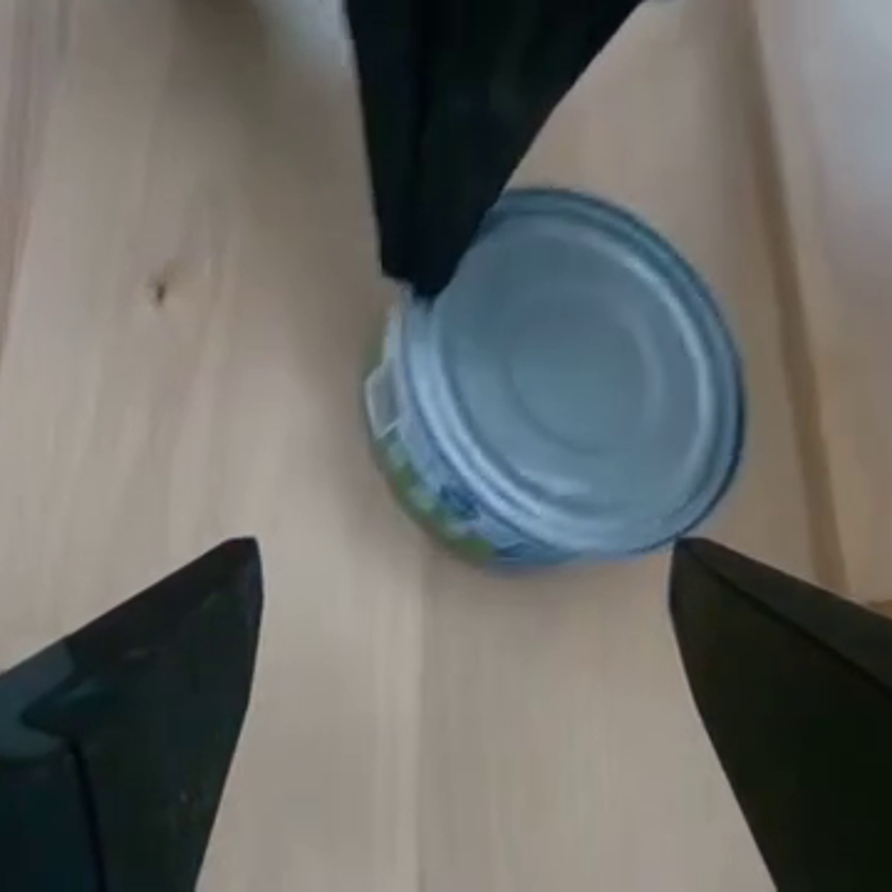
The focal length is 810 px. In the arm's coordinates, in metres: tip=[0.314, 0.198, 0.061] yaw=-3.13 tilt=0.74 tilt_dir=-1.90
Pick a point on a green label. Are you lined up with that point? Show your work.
Green label: pixel (454, 509)
Where the gripper would land if lowered straight down: (351, 637)
Error right in the image ≈ 0.015 m
Error up in the image ≈ 0.025 m
Image right, in the arm's axes = (cos(yaw), sin(yaw)) = (cos(-3.13), sin(-3.13)) = (-1.000, -0.012)
Image up, in the arm's axes = (-sin(yaw), cos(yaw)) = (0.012, -1.000)
Move = error right * image right + error up * image up = 0.015 * (-1.000, -0.012) + 0.025 * (0.012, -1.000) = (-0.015, -0.025) m
New position = tip + move = (0.314, 0.198) + (-0.015, -0.025) = (0.299, 0.173) m
Length of the move = sqrt((-0.015)^2 + (-0.025)^2) = 0.029 m
Lined up (within 0.02 m)? 0.029 >= 0.02, so no
